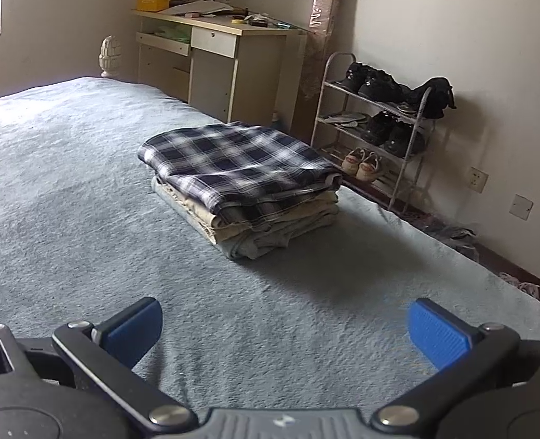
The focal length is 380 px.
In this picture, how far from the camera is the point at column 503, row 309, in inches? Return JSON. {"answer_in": 21}
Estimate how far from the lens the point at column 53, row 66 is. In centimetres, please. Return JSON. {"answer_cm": 145}
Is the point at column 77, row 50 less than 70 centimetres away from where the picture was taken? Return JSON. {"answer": false}
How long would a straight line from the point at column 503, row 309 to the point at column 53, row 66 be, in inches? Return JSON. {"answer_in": 73}
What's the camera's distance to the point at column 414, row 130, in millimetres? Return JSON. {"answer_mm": 1267}
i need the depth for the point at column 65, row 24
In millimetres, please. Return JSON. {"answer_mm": 1400}
